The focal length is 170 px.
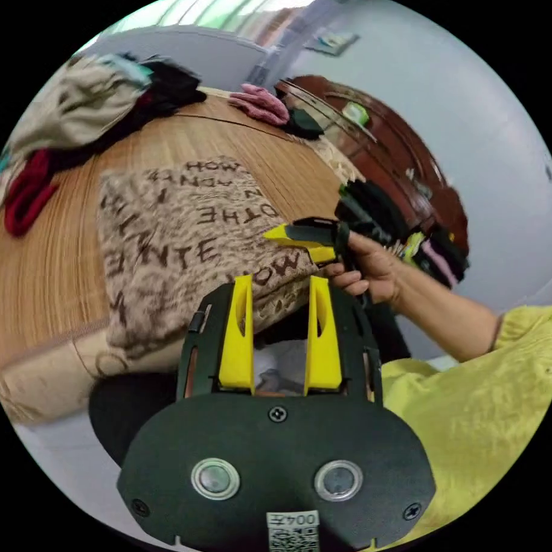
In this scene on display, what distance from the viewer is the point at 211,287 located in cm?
27.6

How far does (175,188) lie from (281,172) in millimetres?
576

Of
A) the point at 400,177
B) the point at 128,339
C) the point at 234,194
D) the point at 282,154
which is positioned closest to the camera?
the point at 128,339

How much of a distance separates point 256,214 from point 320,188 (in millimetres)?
684

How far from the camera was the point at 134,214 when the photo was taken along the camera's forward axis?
0.239 meters

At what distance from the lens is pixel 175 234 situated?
0.297 meters

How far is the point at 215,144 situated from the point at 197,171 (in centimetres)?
36.8

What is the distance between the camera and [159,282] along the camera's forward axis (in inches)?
9.19

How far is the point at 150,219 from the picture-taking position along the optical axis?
264 mm

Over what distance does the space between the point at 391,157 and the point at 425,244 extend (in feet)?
3.021

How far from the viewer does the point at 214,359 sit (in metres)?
0.067

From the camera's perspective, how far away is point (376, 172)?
49.87 inches

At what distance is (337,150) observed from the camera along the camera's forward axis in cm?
129.6

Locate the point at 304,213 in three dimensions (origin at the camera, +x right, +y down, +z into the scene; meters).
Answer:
(0.116, -0.258, 0.674)

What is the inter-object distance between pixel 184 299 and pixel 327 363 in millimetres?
249

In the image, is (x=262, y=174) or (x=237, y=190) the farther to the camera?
(x=262, y=174)

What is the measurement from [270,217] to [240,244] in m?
0.123

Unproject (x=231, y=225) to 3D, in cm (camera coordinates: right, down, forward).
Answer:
(-9.9, -11.1, 36.0)

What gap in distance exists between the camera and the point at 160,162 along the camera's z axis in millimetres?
413

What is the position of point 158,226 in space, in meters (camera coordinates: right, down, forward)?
(-0.228, -0.098, 0.278)

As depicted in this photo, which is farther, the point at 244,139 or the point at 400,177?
the point at 400,177

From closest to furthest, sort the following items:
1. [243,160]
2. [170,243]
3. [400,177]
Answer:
[170,243] < [243,160] < [400,177]

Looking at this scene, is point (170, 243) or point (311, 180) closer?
point (170, 243)
